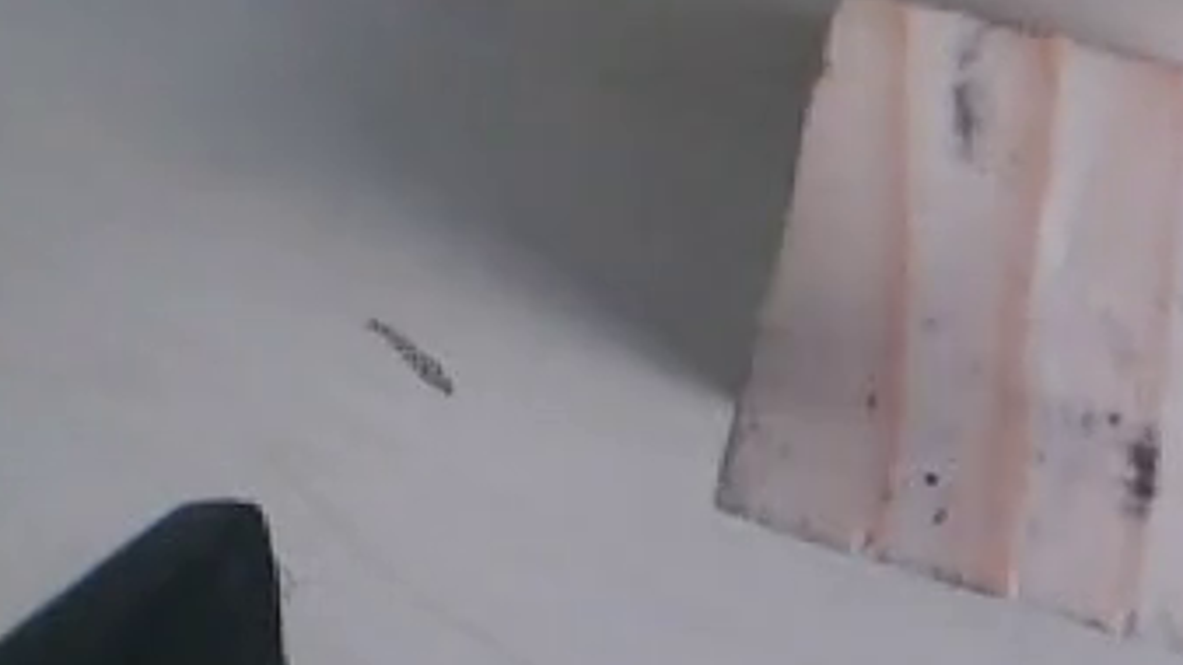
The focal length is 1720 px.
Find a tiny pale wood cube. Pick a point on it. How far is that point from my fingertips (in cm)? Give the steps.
Where the fingertips would meet: at (811, 623), depth ≈ 12.0 cm
Tiny pale wood cube: at (1055, 292), depth ≈ 15.3 cm
Forward = object depth − fingertip depth = 15.3 − 12.0 = 3.3 cm
Right of the fingertips ≈ 2.2 cm
Down from the fingertips ≈ -2.0 cm
Distance = √(forward² + right² + down²) = √(3.3² + 2.2² + (-2.0)²) = 4.4 cm
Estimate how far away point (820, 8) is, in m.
0.208
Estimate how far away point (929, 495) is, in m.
0.155
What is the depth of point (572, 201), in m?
0.212
